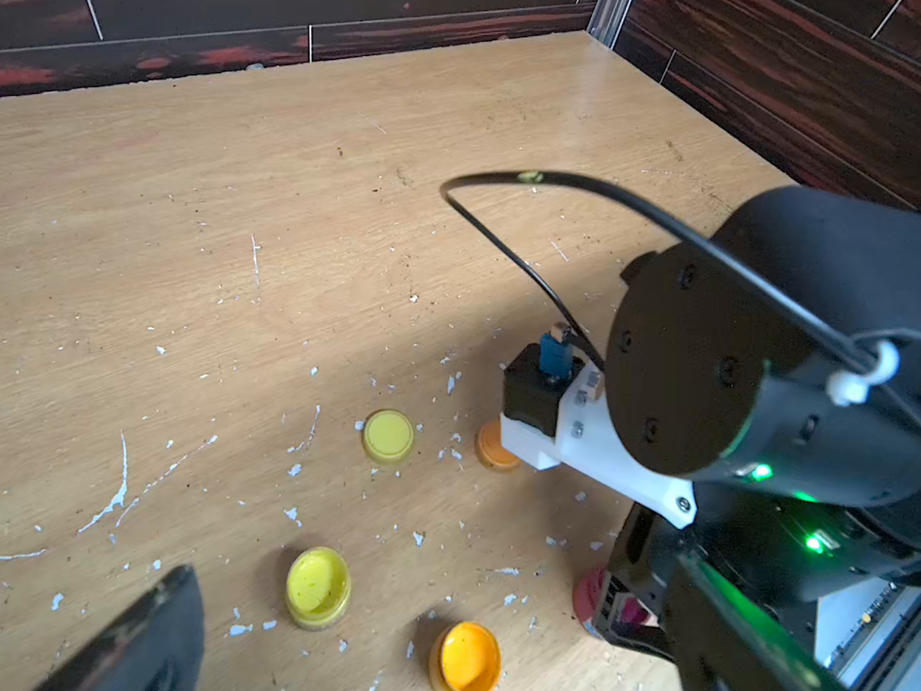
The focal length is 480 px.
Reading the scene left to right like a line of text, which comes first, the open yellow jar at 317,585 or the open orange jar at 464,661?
the open yellow jar
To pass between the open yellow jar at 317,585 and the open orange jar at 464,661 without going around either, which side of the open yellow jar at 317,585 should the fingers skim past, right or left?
right
